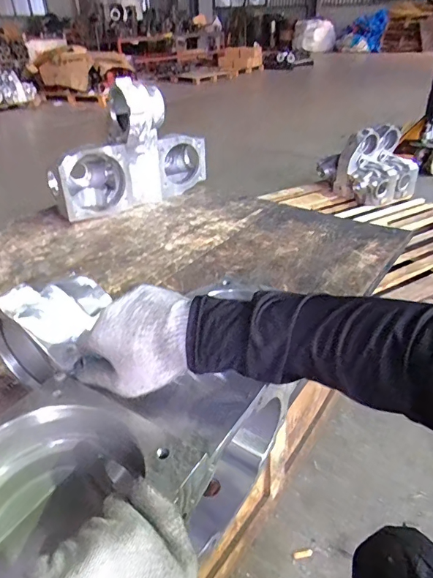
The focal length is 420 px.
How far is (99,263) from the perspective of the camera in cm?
94.6

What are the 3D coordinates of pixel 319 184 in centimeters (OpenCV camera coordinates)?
(60.6, -61.1, 247.0)

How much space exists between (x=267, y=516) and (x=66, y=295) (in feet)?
2.381

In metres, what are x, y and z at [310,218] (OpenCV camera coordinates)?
(0.251, -0.188, 1.125)

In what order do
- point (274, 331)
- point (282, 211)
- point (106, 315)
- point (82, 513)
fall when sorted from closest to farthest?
point (274, 331) → point (106, 315) → point (82, 513) → point (282, 211)

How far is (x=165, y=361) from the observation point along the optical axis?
36.3 centimetres

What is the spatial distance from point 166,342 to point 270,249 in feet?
2.182

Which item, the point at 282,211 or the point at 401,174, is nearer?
the point at 282,211

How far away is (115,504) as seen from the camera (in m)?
0.286

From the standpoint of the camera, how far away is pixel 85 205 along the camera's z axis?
1.210m

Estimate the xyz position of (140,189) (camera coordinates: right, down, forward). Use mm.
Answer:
(-228, -297, 1255)

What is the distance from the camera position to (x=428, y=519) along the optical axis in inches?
37.72

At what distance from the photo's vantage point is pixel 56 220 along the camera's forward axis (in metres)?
1.153

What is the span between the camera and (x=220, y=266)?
0.912 m

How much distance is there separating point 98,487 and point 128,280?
1.645ft

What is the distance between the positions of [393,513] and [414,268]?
3.048 feet

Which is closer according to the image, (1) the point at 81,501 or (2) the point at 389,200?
(1) the point at 81,501

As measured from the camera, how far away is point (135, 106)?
1.071 meters

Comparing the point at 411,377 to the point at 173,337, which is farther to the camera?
the point at 173,337

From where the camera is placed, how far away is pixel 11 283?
2.906ft

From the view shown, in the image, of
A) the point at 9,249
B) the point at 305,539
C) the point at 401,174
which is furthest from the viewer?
the point at 401,174

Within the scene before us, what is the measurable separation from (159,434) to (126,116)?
960 mm

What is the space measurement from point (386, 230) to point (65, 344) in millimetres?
848
